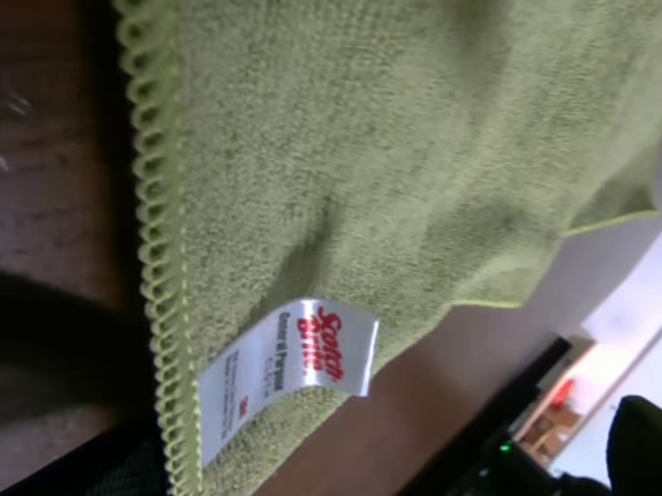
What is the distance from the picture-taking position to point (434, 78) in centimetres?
10.0

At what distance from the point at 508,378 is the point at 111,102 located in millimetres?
494

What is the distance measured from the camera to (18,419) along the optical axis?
8.6cm

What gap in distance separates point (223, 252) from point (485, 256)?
0.109 m

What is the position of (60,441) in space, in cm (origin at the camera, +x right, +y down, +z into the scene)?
(-4.5, 3.3, 9.6)

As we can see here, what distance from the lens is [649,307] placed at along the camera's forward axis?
126.82 inches

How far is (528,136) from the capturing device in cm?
14.6

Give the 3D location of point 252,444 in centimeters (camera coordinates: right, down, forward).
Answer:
(-1.9, 4.9, 13.6)

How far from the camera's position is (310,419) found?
15.2 centimetres

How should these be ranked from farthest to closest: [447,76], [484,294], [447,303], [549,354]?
[549,354], [484,294], [447,303], [447,76]

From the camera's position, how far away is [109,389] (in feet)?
0.317

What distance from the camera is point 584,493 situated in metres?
0.462

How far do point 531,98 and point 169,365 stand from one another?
107 mm

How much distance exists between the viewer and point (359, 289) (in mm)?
130

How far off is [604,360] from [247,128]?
3989mm

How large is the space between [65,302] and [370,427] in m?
0.179

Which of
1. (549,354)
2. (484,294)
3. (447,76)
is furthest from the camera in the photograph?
(549,354)

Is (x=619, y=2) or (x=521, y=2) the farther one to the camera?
(x=619, y=2)

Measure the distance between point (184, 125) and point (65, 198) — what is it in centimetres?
1.6

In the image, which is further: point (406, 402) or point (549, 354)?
point (549, 354)

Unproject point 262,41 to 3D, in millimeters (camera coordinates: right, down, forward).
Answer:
(-9, -27, 71)

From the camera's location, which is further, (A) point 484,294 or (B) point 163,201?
(A) point 484,294

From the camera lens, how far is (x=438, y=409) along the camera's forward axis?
0.325m
